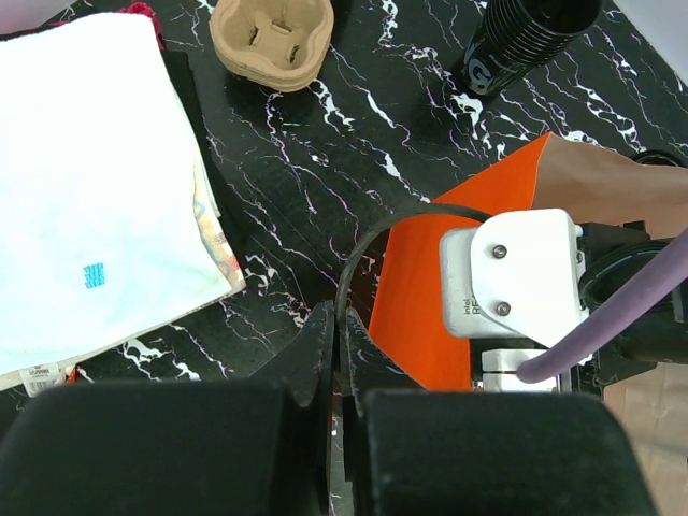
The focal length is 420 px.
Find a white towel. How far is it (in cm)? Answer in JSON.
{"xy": [105, 260], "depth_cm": 37.6}
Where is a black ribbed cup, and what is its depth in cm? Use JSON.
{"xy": [519, 34], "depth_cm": 37.1}
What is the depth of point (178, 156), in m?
0.380
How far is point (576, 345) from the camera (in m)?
0.110
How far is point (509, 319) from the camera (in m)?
0.146
